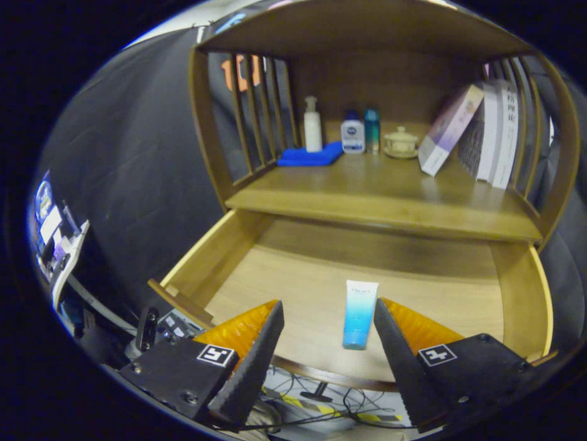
**Question:** The tube near (x=360, y=314) is how far from the camera? A rough figure will do. Say it as you would aloud.
**Answer:** twenty-two centimetres

**Question:** From the camera, how far is point (x=465, y=201)? A rough figure will do. Say it as you would aloud.
**Answer:** twenty-two centimetres

**Question:** How far into the scene is point (x=427, y=110), counting from the camera? A rough figure will do. Say it as you would aloud.
**Answer:** thirty-three centimetres

**Question:** Which one is more distant from the lens: point (x=256, y=219) or point (x=198, y=111)?
**Answer:** point (x=256, y=219)

**Question:** What's the camera depth reading for point (x=303, y=206)? A rough figure will do. Say it as you would aloud.
**Answer:** twenty-nine centimetres

**Question:** Please identify which of point (x=357, y=125) and point (x=307, y=281) is nearest the camera.
**Answer:** point (x=307, y=281)

